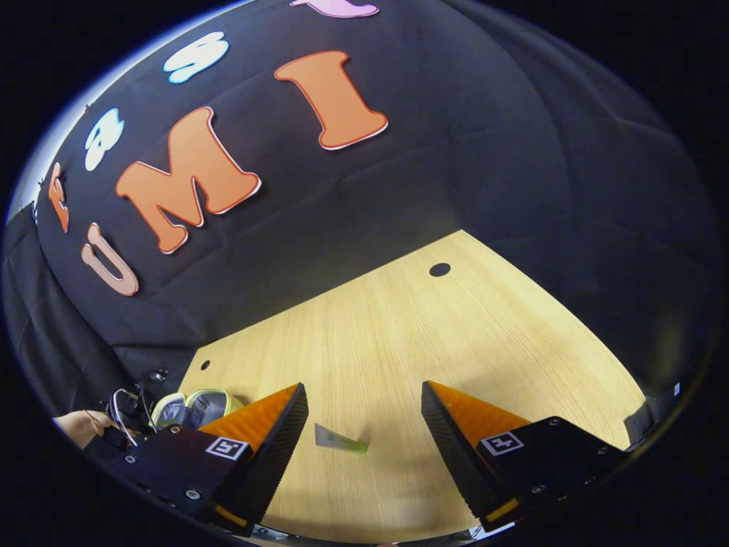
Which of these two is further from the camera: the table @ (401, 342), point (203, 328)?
It's point (203, 328).

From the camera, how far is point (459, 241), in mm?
I'd say 625 millimetres.

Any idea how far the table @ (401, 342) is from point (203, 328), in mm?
Best guess: 702 millimetres.

